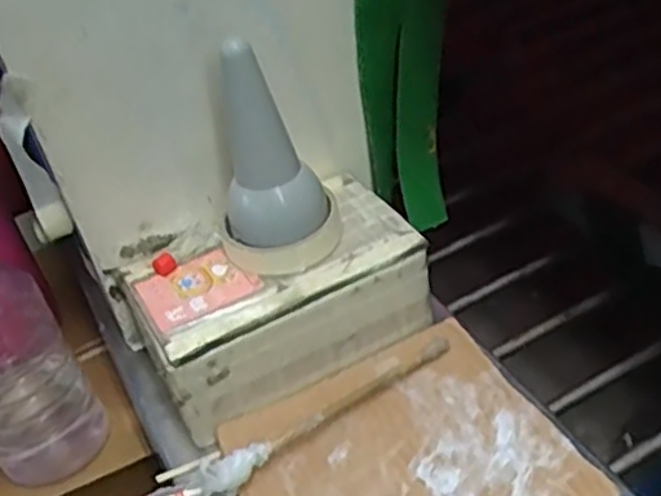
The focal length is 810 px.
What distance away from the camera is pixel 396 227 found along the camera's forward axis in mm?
569

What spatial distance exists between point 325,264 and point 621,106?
1.380 ft

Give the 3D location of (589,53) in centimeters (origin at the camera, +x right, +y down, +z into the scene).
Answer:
(26.2, -19.6, 81.7)

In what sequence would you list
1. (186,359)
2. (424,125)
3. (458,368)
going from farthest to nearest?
(424,125), (458,368), (186,359)

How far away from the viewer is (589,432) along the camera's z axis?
0.721 meters

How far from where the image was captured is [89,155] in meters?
0.535

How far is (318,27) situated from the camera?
598mm

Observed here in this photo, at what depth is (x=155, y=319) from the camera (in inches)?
20.99

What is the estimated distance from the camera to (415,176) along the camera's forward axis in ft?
2.253

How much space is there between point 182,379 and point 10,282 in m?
0.165

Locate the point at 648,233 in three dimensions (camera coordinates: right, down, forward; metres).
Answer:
(0.251, -0.012, 0.637)

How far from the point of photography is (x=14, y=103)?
0.492 m

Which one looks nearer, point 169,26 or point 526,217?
point 169,26

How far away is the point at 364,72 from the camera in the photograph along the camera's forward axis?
2.008 feet

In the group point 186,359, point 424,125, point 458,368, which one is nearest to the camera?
point 186,359

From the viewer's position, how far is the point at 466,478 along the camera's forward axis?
0.497 metres

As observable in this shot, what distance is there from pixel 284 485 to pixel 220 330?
0.107 meters

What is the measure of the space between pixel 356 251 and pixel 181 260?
0.125 m

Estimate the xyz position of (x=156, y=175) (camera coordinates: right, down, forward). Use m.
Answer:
(-0.123, -0.052, 0.574)

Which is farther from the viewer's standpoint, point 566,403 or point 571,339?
point 571,339

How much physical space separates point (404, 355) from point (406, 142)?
19.0cm

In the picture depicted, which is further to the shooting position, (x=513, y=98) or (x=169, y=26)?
(x=513, y=98)
